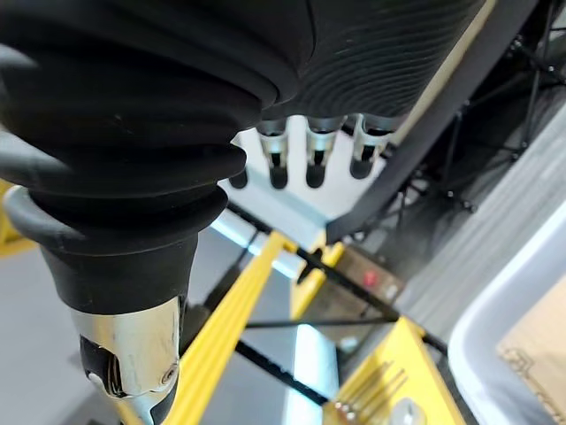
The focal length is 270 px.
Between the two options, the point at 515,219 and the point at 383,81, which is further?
the point at 515,219

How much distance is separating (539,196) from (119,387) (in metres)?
1.126

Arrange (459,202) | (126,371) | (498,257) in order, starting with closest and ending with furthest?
(126,371), (498,257), (459,202)

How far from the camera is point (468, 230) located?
1.009m

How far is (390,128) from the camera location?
0.118 metres

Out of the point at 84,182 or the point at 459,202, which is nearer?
the point at 84,182

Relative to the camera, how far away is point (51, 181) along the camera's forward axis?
0.153 ft

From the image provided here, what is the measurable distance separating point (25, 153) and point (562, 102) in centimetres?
142.8

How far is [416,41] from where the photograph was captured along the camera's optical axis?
70 millimetres

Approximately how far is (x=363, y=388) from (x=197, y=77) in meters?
0.945

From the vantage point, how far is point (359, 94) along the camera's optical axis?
0.303 ft

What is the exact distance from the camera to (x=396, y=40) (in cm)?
6.9

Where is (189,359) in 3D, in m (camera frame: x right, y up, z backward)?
(-0.117, -0.184, -0.360)

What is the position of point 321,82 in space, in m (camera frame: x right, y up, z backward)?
(0.014, 0.045, -0.085)

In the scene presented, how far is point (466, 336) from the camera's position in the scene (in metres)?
0.287

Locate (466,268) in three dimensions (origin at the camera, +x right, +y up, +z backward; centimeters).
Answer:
(64.4, -15.7, -90.7)

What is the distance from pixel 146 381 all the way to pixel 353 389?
928 mm

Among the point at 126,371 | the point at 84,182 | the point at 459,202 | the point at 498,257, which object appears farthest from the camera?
the point at 459,202

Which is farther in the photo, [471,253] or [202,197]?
[471,253]

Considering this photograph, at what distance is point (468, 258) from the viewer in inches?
36.45

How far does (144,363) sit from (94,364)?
0.012 m

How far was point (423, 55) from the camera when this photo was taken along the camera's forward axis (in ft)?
0.245

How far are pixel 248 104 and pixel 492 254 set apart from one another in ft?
3.448
